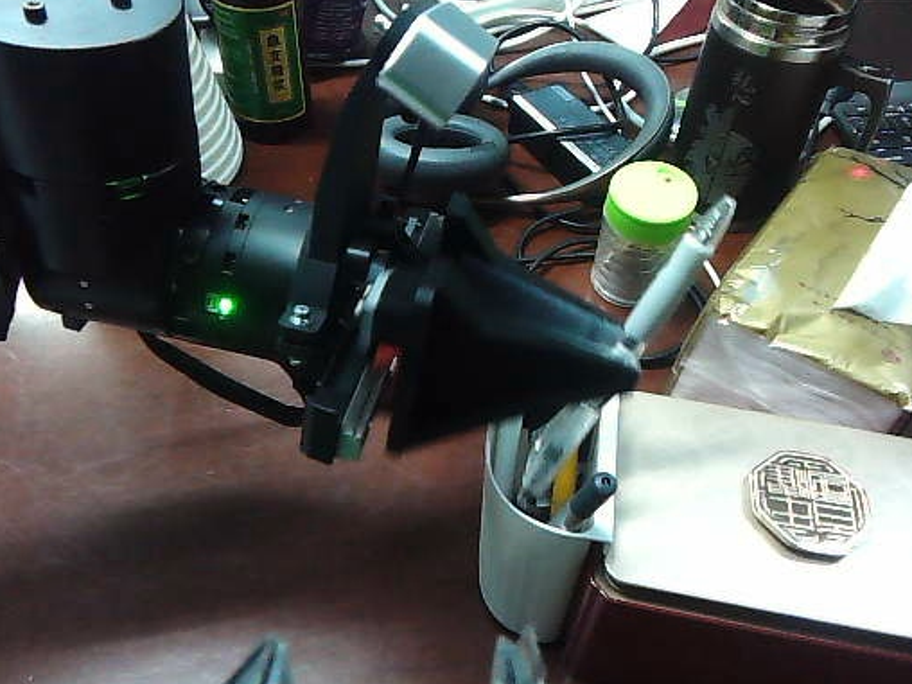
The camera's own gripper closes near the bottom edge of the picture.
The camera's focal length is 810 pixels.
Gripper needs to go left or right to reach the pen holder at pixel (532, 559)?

Right.

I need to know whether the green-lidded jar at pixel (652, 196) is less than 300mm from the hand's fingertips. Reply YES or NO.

NO.

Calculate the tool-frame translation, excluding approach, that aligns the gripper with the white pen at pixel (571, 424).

46mm to the right; 102mm down.

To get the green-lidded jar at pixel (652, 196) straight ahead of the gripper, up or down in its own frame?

Down.

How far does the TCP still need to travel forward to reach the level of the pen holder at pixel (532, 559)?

About 166mm.

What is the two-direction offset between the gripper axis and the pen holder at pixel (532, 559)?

33mm to the right; 158mm down.

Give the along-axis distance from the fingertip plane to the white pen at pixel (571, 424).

About 179mm.

